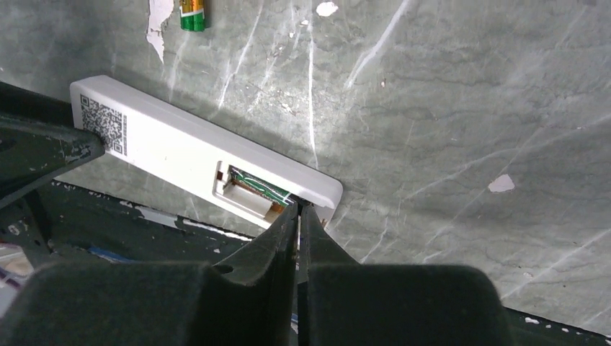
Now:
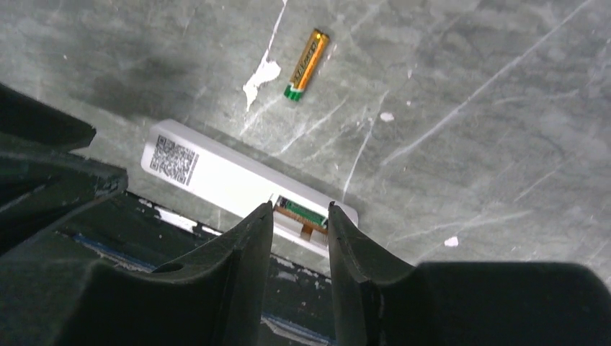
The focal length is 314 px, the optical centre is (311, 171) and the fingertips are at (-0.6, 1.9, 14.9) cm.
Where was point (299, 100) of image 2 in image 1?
[207, 29]
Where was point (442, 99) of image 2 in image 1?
out of view
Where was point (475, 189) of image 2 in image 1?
[516, 85]
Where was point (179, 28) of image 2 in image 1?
out of view
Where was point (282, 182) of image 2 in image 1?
[232, 147]
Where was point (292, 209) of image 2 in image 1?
[247, 181]
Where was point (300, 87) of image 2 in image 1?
[196, 7]
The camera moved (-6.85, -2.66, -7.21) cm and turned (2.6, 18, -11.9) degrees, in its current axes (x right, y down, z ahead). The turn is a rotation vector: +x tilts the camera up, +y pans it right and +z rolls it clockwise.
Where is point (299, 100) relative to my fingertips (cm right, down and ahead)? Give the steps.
In image 1: (207, 29)
Lens distortion: small
With the camera's turn undone = (207, 29) rotated by (-2.6, -18, 11.9) degrees = (123, -6)
Parallax in x = 123 - 299 = -176 px
Pixels from centre = 123 - 311 = -188 px
Depth = (focal length * move right - pixels from centre * move ahead) / parallax = (314 * (-6.85) - (-188) * (-7.21)) / (-176) = (-2150.9 - 1355.48) / (-176) = -3506.38 / (-176) = 19.9 cm
Right of the camera = (x - centre x) * depth / focal length = (299 - 311) * 19.9 / 314 = -0.8 cm
Down from the camera = (y - centre y) * depth / focal length = (100 - 171) * 19.9 / 314 = -4.5 cm
From the fingertips = (right, down, depth) - fingertips = (-0.8, -4.5, 19.9) - (-0.6, 1.9, 14.9) = (-0.2, -6.4, 5.0) cm
Between the fingers? no
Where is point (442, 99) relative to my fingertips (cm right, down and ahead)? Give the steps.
In image 1: out of view, so can't triangulate
Estimated depth: about 19.0 cm
Right of the camera = (x - centre x) * depth / focal length = (442 - 311) * 19.0 / 314 = 7.9 cm
Down from the camera = (y - centre y) * depth / focal length = (99 - 171) * 19.0 / 314 = -4.4 cm
From the fingertips = (right, down, depth) - fingertips = (7.9, -4.4, 19.0) - (-0.6, 1.9, 14.9) = (8.5, -6.3, 4.1) cm
Between the fingers? no
